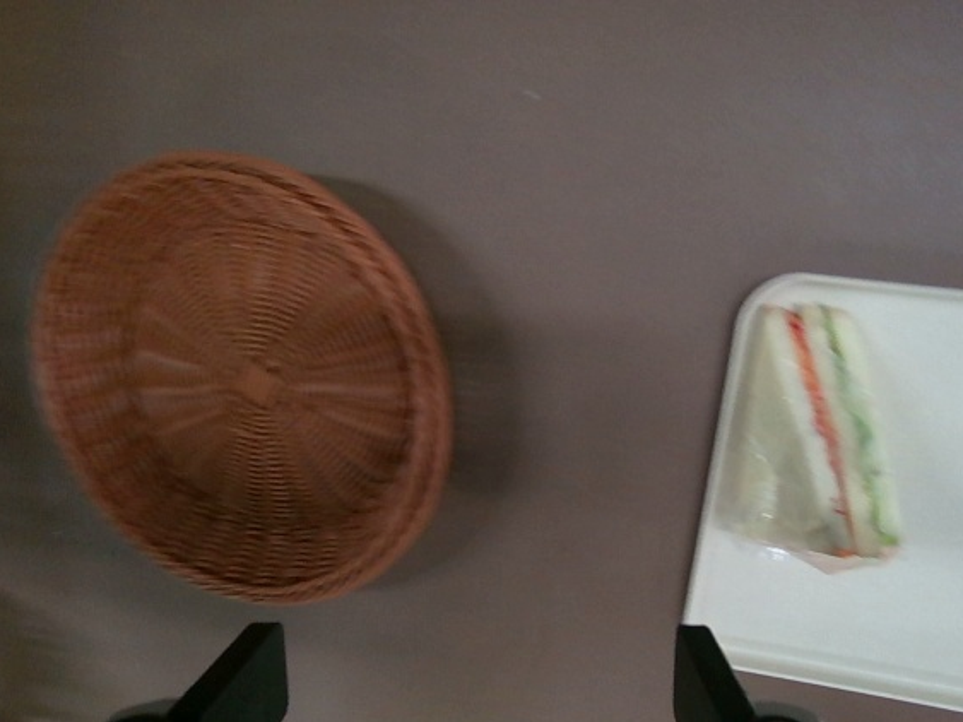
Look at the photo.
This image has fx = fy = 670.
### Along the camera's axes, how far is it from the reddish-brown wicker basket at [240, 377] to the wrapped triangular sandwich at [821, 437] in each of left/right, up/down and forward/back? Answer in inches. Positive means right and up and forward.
(+14.1, -1.5, -3.6)

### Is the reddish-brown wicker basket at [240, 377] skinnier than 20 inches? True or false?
True.

